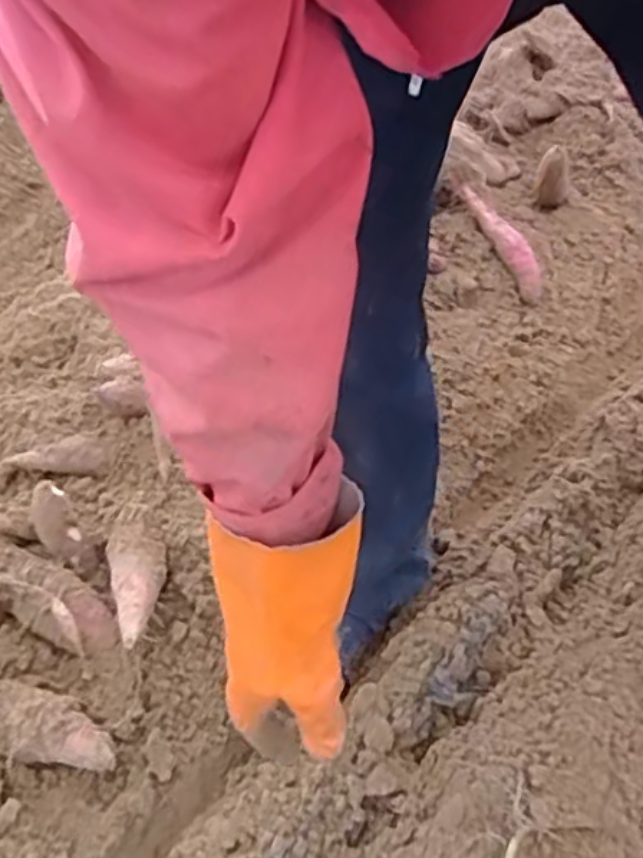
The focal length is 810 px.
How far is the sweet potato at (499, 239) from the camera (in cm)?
115.2
